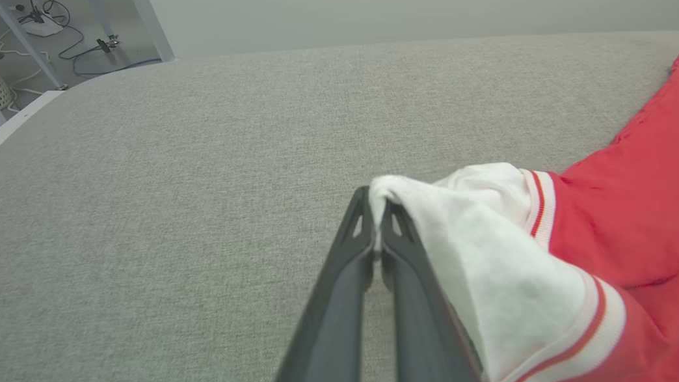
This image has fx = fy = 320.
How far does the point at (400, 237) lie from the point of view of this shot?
Roughly 8.0 centimeters from the viewpoint.
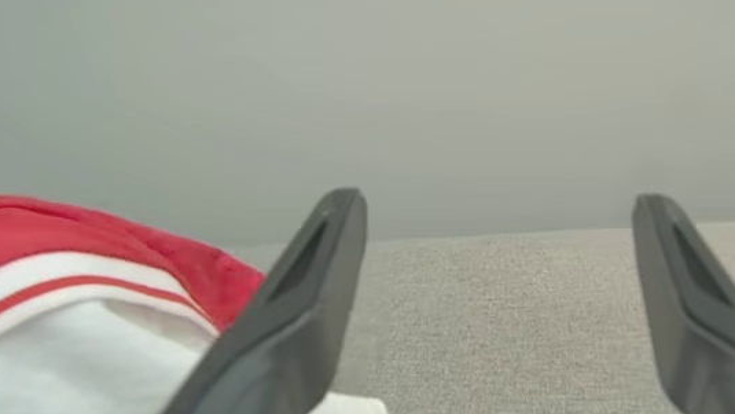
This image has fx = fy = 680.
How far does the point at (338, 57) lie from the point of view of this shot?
Roughly 60.1 centimeters from the viewpoint.
